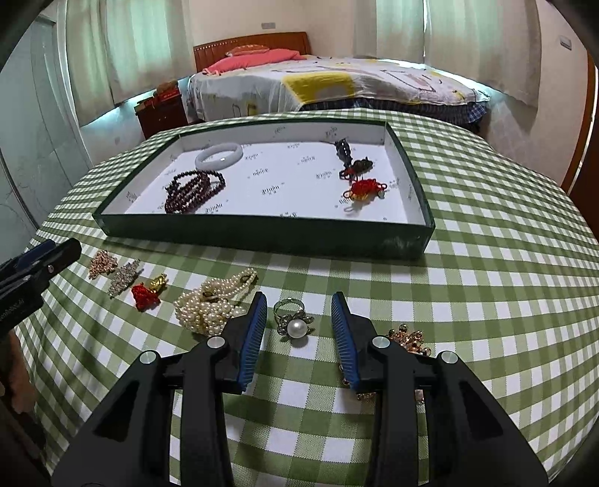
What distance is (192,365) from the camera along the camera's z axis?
0.206 ft

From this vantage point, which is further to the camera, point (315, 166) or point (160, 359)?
point (315, 166)

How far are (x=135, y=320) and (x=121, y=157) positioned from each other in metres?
0.52

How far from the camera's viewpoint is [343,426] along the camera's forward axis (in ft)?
0.29

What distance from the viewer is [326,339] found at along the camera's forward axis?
0.408 feet

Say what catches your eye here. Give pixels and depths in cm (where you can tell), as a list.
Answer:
- green tray [262, 240]: 16.4 cm
- white bangle [219, 154]
- dark red bead bracelet [195, 189]
- pearl ring [296, 323]
- red-and-gold charm [146, 294]: 14.0 cm
- red knot charm [365, 187]: 19.9 cm

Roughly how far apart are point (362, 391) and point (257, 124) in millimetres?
334

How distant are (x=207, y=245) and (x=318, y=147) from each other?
197mm

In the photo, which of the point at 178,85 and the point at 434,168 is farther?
the point at 178,85

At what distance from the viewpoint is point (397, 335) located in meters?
0.12

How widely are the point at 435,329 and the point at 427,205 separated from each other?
0.276ft

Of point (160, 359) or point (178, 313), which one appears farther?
point (178, 313)

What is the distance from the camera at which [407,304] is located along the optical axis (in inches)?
5.27

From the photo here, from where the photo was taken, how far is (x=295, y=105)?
50.3 centimetres

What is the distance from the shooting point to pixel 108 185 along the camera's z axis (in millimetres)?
318

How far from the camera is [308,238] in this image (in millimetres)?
154

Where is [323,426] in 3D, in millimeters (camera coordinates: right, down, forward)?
(12, 95, 89)

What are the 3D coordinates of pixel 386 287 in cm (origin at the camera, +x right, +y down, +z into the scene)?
(5.8, 3.1, 14.5)
